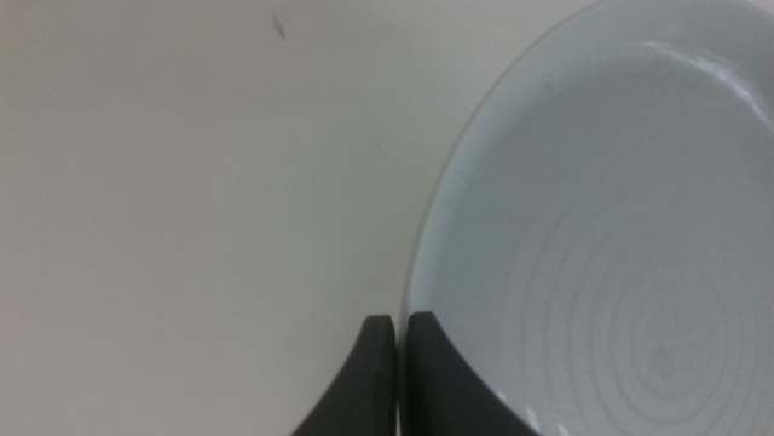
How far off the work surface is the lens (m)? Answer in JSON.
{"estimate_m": 0.24}
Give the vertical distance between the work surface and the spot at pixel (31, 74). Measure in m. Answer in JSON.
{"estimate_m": 0.00}
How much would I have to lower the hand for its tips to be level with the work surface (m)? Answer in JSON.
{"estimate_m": 0.12}
